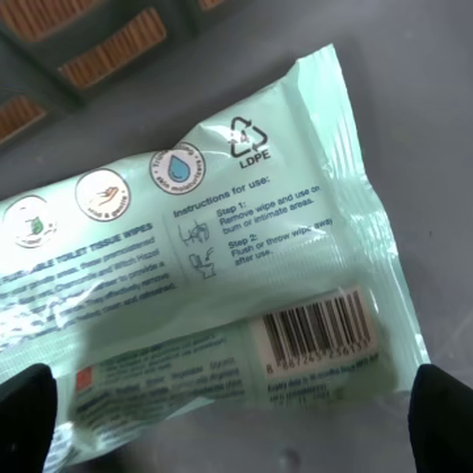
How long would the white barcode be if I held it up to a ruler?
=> 2.7 centimeters.
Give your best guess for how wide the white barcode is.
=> 1.6 centimeters.
